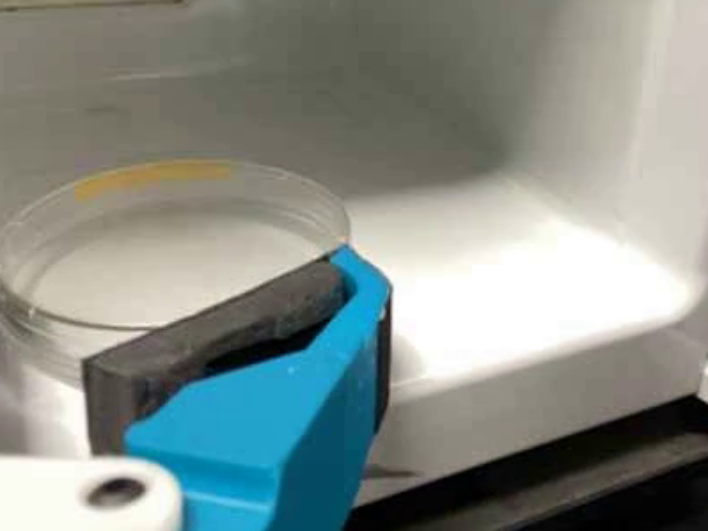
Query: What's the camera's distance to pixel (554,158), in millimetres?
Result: 291 mm
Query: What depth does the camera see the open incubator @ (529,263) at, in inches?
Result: 10 in
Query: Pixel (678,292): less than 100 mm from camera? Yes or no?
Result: no
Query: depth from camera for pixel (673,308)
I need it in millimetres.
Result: 237 mm
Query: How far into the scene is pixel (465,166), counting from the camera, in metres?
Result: 0.34 m
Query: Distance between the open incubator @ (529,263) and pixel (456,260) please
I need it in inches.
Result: 1 in
